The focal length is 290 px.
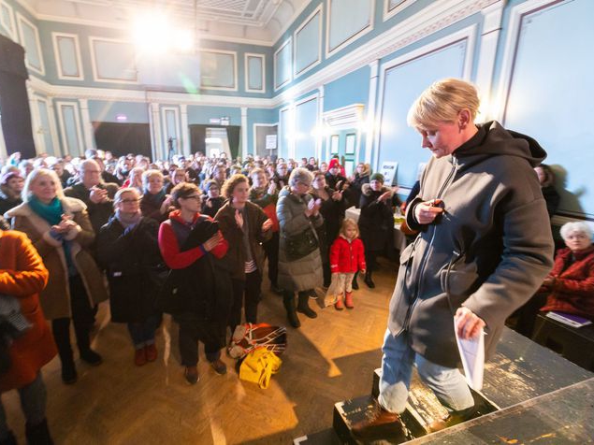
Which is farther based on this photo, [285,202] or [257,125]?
[257,125]

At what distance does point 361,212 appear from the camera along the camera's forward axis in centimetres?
416

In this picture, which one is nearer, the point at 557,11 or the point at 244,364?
the point at 244,364

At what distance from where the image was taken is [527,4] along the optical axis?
3439 millimetres

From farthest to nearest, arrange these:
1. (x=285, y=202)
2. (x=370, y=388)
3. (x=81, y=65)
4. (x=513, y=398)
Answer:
(x=81, y=65) > (x=285, y=202) > (x=370, y=388) > (x=513, y=398)

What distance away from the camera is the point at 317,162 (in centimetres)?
867

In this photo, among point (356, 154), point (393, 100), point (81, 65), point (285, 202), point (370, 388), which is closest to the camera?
point (370, 388)

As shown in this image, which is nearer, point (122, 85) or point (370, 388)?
point (370, 388)

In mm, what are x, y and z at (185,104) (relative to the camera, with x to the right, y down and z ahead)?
(-5069, -5379, 12962)

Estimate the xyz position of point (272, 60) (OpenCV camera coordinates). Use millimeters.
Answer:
(-1151, -7607, 13461)

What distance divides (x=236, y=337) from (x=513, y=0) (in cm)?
507

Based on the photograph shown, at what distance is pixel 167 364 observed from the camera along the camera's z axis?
252 cm

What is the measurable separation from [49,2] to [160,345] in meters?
14.6

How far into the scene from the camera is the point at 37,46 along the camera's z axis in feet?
34.4

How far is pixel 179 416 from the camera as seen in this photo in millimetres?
2033

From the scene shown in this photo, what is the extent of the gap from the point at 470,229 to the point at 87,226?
256cm

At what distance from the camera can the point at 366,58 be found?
21.5 ft

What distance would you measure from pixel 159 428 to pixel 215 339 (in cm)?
66

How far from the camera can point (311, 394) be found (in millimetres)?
2243

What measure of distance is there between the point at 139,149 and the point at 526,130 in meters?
13.8

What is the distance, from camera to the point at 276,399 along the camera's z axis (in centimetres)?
220

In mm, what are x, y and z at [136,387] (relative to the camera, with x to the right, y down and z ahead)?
(-1282, 1313, 2259)

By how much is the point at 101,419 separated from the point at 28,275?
3.92 ft
